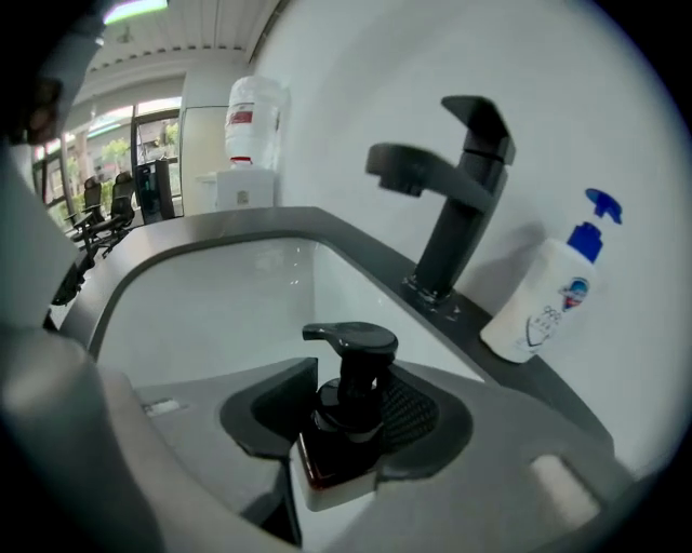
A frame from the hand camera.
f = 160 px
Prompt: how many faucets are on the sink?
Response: just one

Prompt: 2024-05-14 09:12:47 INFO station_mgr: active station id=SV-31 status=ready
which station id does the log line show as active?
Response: SV-31

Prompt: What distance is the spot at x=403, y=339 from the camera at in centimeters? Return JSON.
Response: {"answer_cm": 15.7}

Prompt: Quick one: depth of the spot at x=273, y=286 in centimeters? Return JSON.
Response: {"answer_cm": 25.1}

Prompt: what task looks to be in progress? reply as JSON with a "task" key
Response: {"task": "gripping a dark pump bottle at the sink"}

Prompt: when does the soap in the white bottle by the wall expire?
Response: Can't tell the expiry date from this photo.

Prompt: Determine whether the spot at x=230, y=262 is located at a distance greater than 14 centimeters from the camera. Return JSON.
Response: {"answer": true}

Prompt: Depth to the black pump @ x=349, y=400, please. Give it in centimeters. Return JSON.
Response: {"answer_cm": 8.8}

